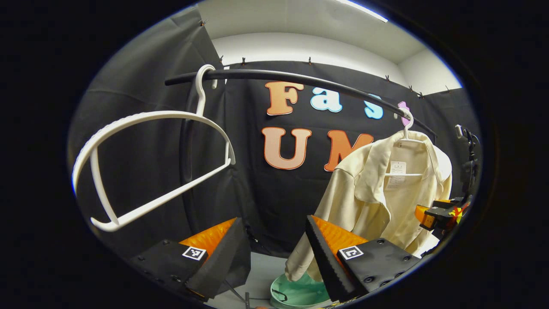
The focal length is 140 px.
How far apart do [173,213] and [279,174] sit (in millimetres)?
739

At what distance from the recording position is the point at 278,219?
1.020 meters

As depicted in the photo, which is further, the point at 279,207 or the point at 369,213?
the point at 279,207

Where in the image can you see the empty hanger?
(146, 171)

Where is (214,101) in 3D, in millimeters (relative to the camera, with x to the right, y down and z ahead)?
(-405, -418, 791)

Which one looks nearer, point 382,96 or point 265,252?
point 382,96

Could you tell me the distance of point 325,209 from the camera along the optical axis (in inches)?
13.00

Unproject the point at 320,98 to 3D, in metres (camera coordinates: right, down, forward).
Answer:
(0.343, -0.490, 0.901)

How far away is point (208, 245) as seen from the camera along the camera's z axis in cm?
7.6

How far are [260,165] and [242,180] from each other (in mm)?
210

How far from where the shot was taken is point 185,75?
140 mm

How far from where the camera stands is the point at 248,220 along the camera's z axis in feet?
3.548

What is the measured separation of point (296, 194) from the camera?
0.971m

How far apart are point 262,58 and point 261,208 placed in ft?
4.853

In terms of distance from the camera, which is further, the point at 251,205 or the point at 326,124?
the point at 251,205

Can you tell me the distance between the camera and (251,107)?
3.216ft

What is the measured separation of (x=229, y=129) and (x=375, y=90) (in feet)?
4.294

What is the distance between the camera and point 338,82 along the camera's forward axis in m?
0.880
